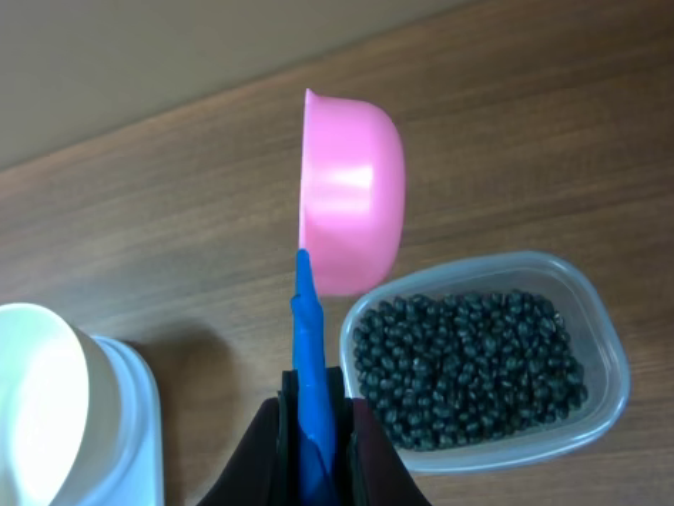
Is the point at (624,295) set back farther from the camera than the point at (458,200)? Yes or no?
No
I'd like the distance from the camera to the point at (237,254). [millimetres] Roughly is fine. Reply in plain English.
By my estimate, the point at (237,254) is 429 mm from the camera.
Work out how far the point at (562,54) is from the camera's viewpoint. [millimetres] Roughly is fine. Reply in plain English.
Along the camera's viewing axis, the point at (562,54) is 427 mm out.
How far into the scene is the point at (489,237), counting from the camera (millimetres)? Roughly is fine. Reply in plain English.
The camera sees the point at (489,237) at a depth of 380 mm.
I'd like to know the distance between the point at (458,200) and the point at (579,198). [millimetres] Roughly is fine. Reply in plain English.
In the real scene, the point at (458,200) and the point at (579,198) are separated by 93 mm, point to point.
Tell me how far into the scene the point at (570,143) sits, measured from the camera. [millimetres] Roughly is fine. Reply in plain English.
From where the picture was taken, the point at (570,143) is about 394 mm away.
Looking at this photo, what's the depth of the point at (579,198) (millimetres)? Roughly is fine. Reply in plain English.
Measured from the camera, the point at (579,198) is 375 mm away.
